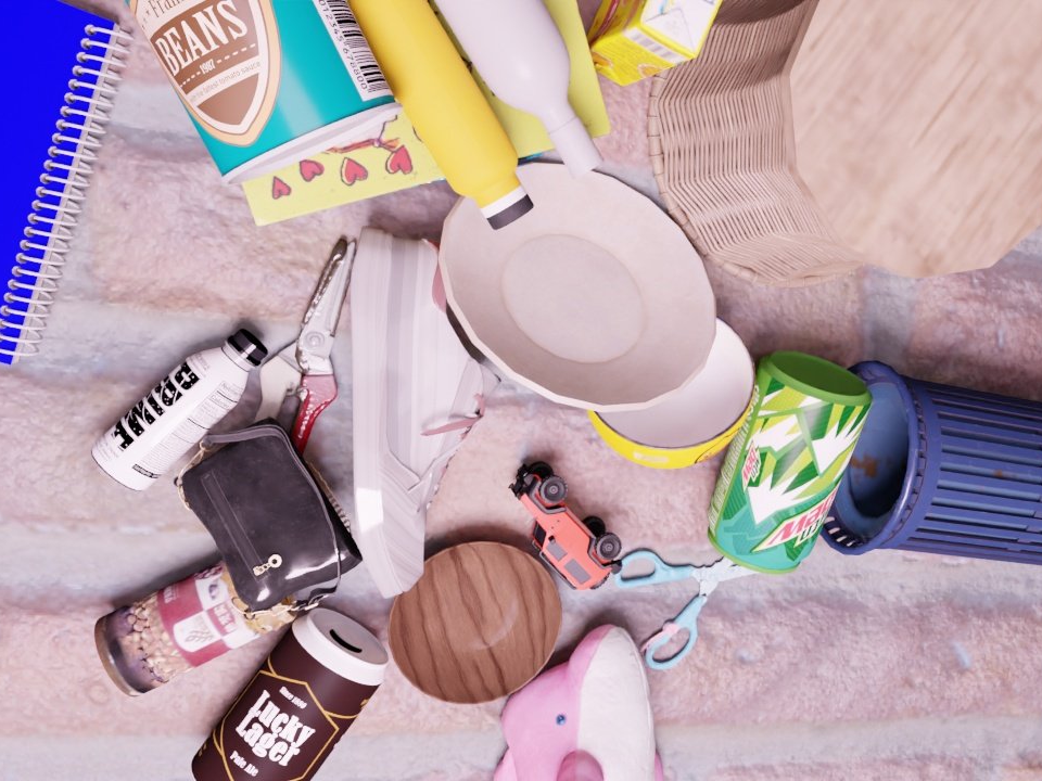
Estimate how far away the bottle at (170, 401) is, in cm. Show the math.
Edge pixels: (111, 477), (257, 337)
Actual size ≈ 12.6 cm
Size in pixels = sqrt((257 - 111)^2 + (477 - 337)^2) = 202 px
Focal length ≈ 1000 px
Distance from the camera = focal length * actual size / size in pixels = 1000 * 12.6 / 202 = 62.4 cm
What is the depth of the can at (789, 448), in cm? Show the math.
Edge pixels: (823, 359), (748, 569)
Actual size ≈ 15.9 cm
Size in pixels = sqrt((823 - 748)^2 + (569 - 359)^2) = 223 px
Distance from the camera = focal length * actual size / size in pixels = 1000 * 15.9 / 223 = 71.3 cm
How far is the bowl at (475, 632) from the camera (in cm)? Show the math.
Edge pixels: (388, 622), (562, 622)
Actual size ≈ 12.3 cm
Size in pixels = 562 - 388 = 174 px
Distance from the camera = focal length * actual size / size in pixels = 1000 * 12.3 / 174 = 70.7 cm
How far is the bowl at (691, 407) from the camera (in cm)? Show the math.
Edge pixels: (610, 447), (747, 349)
Actual size ≈ 11.7 cm
Size in pixels = sqrt((747 - 610)^2 + (447 - 349)^2) = 168 px
Distance from the camera = focal length * actual size / size in pixels = 1000 * 11.7 / 168 = 69.6 cm
